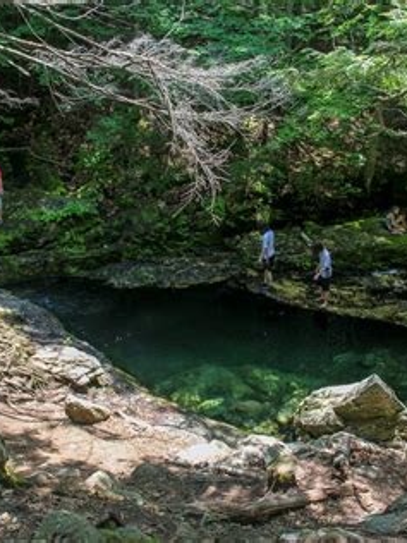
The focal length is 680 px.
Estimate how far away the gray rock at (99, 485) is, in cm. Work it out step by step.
Opposite edges: (84, 484), (116, 484)
Actual span ≈ 29.1 cm
Apparent span = 116 - 84 = 32 px
Depth = focal length × actual span / apparent span = 680 × 29.1 / 32 = 618.4 cm
